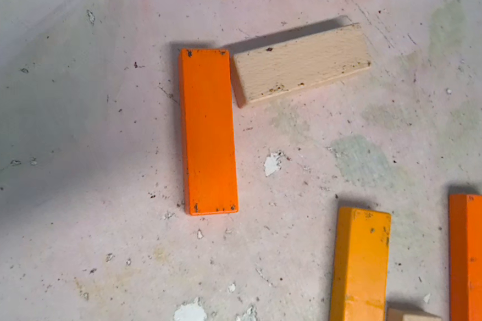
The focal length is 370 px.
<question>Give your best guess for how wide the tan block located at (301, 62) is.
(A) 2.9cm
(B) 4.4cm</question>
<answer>A</answer>
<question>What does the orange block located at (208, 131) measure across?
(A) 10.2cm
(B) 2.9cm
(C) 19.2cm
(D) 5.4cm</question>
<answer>B</answer>
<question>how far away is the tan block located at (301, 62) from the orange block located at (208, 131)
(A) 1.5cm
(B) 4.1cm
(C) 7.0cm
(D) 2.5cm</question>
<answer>C</answer>
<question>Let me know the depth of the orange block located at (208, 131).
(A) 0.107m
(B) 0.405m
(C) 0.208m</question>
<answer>C</answer>
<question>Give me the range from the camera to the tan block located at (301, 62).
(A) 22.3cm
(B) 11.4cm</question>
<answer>A</answer>
